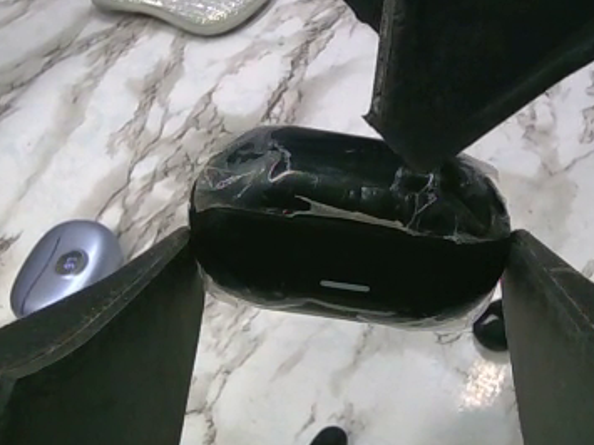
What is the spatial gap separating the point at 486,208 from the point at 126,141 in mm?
356

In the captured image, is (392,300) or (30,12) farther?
(30,12)

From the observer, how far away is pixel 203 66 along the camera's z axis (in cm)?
47.7

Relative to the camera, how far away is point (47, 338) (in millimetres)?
92

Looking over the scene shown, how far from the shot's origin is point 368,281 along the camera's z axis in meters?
0.13

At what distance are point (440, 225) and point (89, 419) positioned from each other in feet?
0.22

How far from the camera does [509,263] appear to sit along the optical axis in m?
0.13

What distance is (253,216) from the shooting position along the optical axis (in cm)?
12.7

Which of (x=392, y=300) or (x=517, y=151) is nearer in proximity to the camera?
(x=392, y=300)

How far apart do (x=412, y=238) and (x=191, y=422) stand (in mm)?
226

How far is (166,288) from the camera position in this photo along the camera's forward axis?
0.405 feet

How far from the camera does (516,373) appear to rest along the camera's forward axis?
129 mm

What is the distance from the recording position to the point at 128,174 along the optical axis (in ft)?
1.40

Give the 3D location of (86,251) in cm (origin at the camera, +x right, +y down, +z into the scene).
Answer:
(-10.9, 1.4, 36.1)

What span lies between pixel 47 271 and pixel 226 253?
0.25 metres

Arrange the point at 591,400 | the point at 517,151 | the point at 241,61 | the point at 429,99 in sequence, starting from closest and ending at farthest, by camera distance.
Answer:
the point at 591,400, the point at 429,99, the point at 517,151, the point at 241,61

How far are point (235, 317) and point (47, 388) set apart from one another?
268mm

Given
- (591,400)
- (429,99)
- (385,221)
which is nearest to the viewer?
(591,400)

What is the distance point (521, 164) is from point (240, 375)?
0.632ft

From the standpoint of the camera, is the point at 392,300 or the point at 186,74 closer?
the point at 392,300

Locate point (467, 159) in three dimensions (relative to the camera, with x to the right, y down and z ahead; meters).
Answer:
(0.036, -0.013, 0.134)

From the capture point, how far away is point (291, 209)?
126 mm

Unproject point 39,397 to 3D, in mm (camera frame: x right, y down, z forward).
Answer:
(-29, 20, 82)
